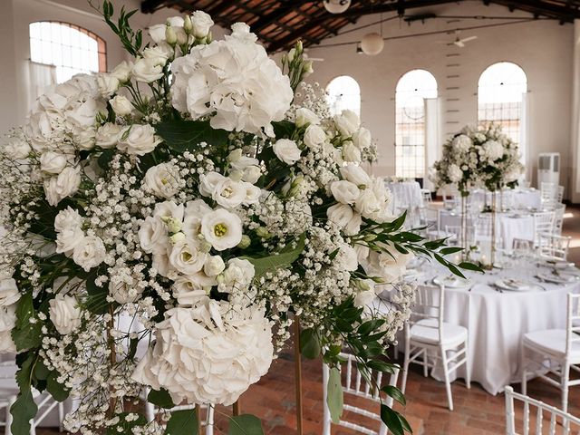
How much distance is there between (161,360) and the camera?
0.74 metres

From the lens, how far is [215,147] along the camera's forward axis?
2.88 feet

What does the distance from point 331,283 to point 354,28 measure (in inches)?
703

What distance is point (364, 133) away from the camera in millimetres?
1033

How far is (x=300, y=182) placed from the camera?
3.04ft

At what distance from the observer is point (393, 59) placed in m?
16.9

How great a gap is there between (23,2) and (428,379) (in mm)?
9523

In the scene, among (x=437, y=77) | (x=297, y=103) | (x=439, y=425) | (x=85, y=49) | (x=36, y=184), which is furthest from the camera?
(x=437, y=77)

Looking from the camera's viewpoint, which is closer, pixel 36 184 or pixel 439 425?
pixel 36 184

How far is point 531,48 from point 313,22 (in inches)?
256

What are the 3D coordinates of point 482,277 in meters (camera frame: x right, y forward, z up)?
(1.64, 4.41, -0.51)

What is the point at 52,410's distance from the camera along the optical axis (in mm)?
3381

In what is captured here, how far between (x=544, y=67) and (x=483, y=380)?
13.8 metres

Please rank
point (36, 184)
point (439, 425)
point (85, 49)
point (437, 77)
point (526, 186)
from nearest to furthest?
1. point (36, 184)
2. point (439, 425)
3. point (85, 49)
4. point (526, 186)
5. point (437, 77)

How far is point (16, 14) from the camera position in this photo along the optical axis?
9352 mm

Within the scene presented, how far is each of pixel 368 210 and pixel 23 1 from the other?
10.6 meters

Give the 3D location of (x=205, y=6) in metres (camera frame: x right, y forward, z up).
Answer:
(-2.06, 12.65, 5.13)

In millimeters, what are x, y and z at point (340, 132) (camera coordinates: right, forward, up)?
(101, 1044, 170)

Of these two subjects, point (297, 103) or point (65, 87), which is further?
point (297, 103)

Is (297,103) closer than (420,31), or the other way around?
(297,103)

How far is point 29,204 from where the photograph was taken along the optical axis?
2.90 ft

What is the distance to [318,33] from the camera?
17375mm

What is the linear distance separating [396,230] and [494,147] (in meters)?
3.76
